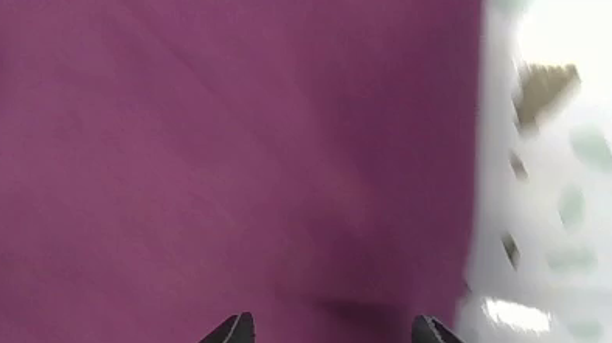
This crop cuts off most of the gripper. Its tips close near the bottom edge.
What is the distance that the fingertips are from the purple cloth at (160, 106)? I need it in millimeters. 109
